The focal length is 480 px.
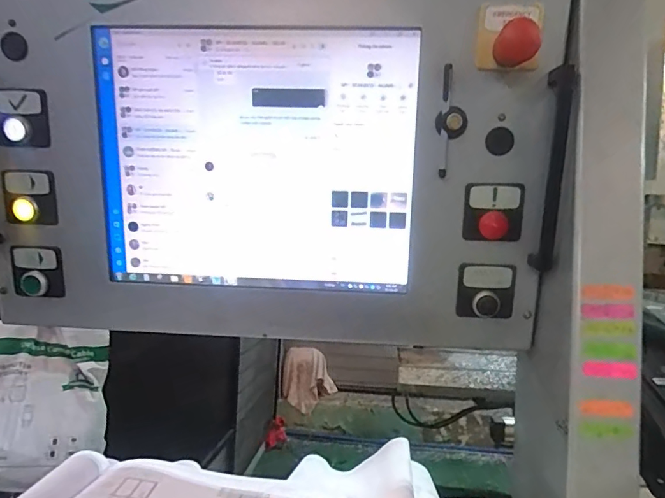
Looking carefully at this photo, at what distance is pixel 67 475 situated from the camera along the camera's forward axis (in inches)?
20.53

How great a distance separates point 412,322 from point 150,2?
0.444m

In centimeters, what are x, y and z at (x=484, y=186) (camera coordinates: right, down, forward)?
(15.7, -6.4, 49.5)

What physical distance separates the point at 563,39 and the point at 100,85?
1.623 ft

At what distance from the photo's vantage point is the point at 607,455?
0.405 meters

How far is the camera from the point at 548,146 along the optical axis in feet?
1.549

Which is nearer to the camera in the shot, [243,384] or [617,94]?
[617,94]

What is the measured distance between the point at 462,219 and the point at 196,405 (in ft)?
7.426

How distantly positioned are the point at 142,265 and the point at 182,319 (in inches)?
3.14

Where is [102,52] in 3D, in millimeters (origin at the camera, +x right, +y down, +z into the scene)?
(-257, -219, 553)

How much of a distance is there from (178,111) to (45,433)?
554 mm

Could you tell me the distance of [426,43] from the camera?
18.89 inches

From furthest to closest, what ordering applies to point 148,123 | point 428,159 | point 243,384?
point 243,384 > point 148,123 > point 428,159

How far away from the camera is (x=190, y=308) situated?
55.7cm

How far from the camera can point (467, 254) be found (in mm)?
512

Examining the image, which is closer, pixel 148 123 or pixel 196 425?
pixel 148 123

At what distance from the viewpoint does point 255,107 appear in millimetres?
524

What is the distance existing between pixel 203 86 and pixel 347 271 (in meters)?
0.256

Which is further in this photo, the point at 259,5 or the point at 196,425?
the point at 196,425

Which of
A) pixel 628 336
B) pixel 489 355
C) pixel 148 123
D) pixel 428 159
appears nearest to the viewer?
pixel 628 336

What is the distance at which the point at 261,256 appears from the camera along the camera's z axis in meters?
0.547

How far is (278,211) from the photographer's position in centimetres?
53.7

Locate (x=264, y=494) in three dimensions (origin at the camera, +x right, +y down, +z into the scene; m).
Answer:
(-0.077, 0.277, 0.531)
